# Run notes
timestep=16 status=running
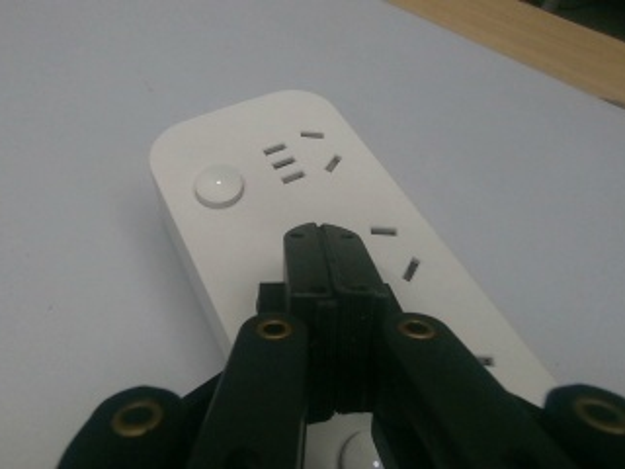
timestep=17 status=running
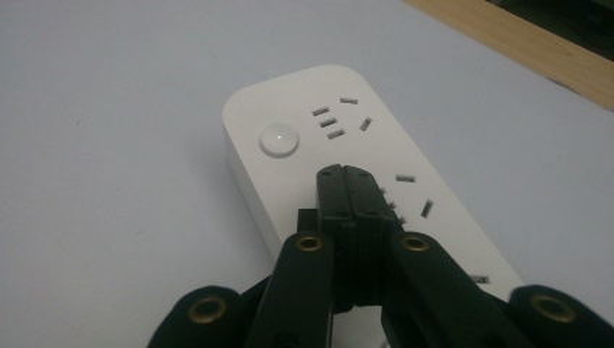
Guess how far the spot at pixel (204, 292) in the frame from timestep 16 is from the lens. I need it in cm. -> 11.6 centimetres, roughly.
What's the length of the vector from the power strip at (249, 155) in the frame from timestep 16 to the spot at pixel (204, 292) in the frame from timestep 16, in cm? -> About 4.7 centimetres, straight-line.
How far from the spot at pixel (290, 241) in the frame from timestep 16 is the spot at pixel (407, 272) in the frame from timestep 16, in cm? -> Somewhere around 4.6 centimetres.
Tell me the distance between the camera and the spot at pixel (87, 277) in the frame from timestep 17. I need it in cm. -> Looks like 12.1 centimetres.
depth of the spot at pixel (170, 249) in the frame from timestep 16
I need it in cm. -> 15.2 centimetres from the camera.
